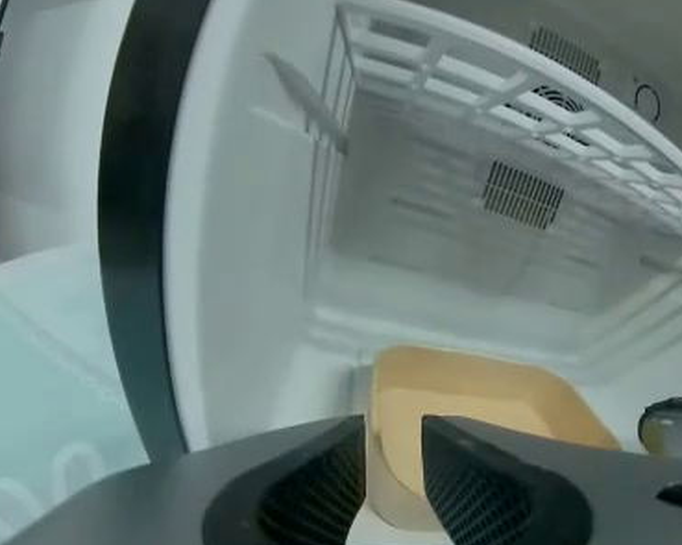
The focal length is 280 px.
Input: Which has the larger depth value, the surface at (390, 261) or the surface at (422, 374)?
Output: The surface at (390, 261).
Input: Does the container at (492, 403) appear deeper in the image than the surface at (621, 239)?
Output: No.
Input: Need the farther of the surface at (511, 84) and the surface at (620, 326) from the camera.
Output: The surface at (620, 326).
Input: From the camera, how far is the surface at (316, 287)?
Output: ~29.1 centimetres.
